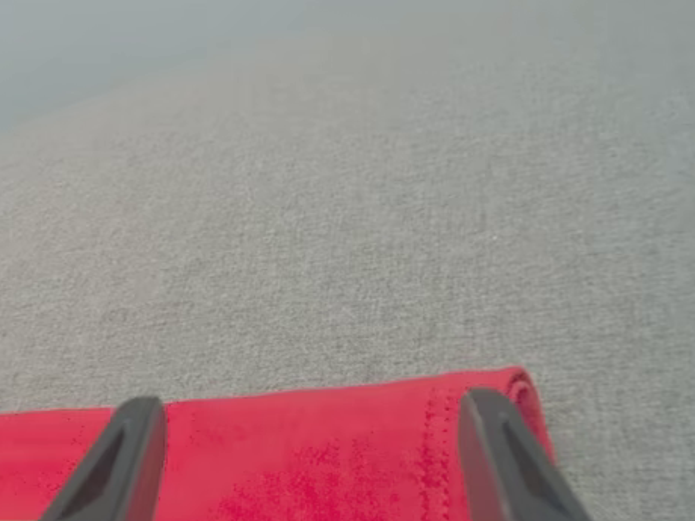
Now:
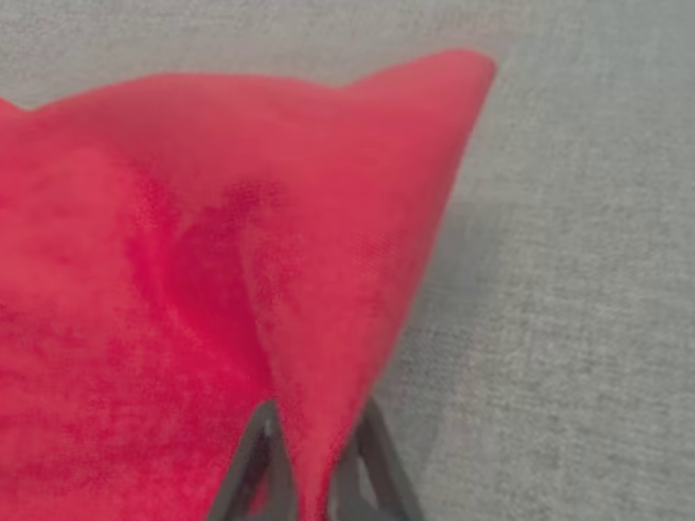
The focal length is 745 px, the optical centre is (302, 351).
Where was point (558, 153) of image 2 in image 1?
[248, 362]
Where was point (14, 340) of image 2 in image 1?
out of view
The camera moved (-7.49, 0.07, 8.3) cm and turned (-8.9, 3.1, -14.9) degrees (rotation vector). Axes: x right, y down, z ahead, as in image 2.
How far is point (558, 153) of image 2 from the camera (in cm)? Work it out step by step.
Same point in image 1: (248, 362)
Lens distortion: small
Without the rotation = (248, 362) rotated by (8.9, -3.1, 14.9) degrees = (221, 227)
Parallax in x = 221 - 558 = -337 px
Pixels from centre = 221 - 302 = -81 px
Depth = (focal length * move right - pixels from centre * move ahead) / parallax = (745 * (-7.49) - (-81) * 8.3) / (-337) = (-5580.05 - (-672.3)) / (-337) = -4907.75 / (-337) = 14.6 cm
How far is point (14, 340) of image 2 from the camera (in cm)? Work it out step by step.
Same point in image 1: out of view, so can't triangulate
Depth by eye ~ 12.3 cm
